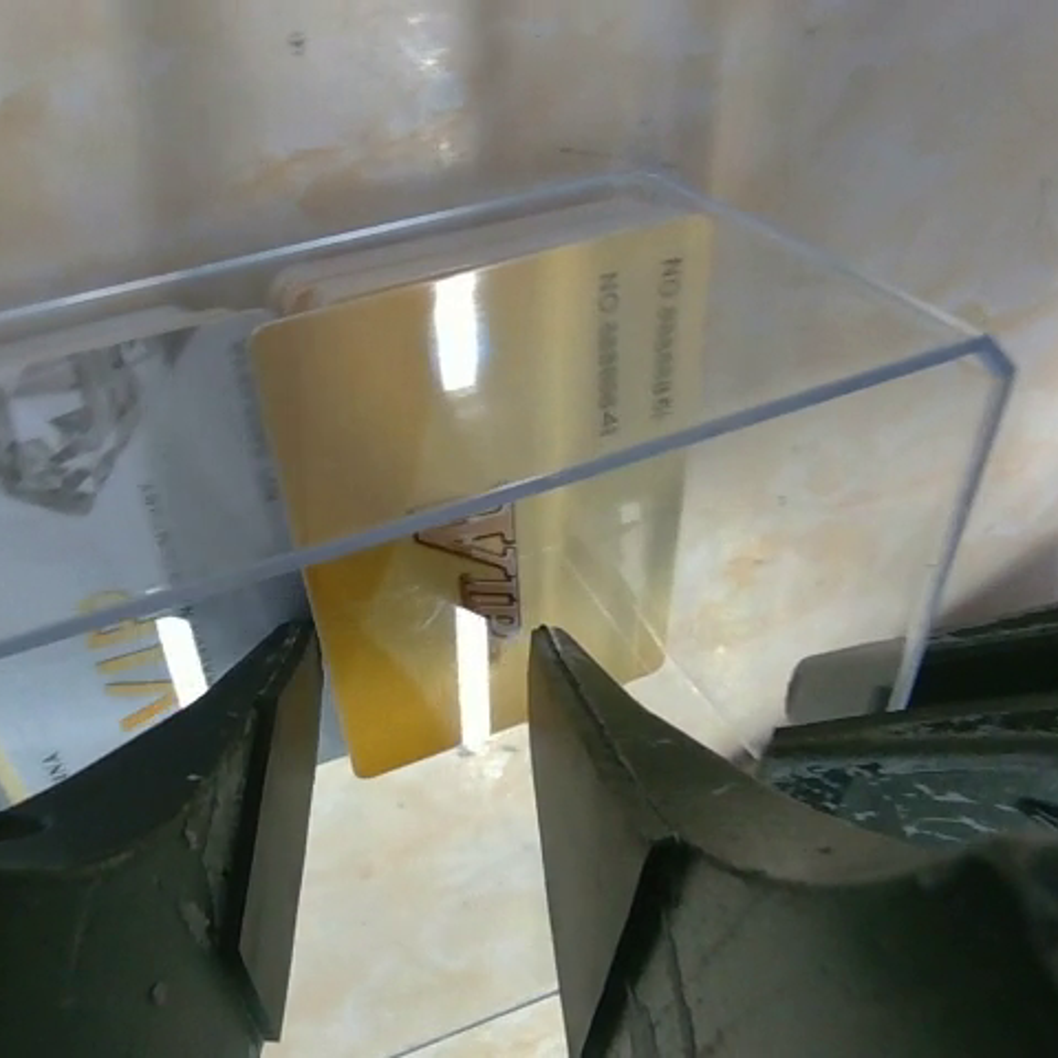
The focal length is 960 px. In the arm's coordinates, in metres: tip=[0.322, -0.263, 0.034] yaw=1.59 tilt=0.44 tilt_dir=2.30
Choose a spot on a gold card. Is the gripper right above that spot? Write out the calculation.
Gold card: at (457, 384)
Going straight down, the gripper lands at: (414, 648)
Offset right in the image ~ 0.007 m
Offset up in the image ~ 0.044 m
Image right, in the arm's axes = (cos(yaw), sin(yaw)) = (cos(1.59), sin(1.59)) = (-0.019, 1.000)
Image up, in the arm's axes = (-sin(yaw), cos(yaw)) = (-1.000, -0.019)
Move = offset right * image right + offset up * image up = 0.007 * (-0.019, 1.000) + 0.044 * (-1.000, -0.019) = (-0.044, 0.006) m
New position = tip + move = (0.322, -0.263) + (-0.044, 0.006) = (0.278, -0.257) m
Length of the move = sqrt((-0.044)**2 + 0.006**2) = 0.044 m
Lined up (within 0.02 m)? 0.044 >= 0.02, so no
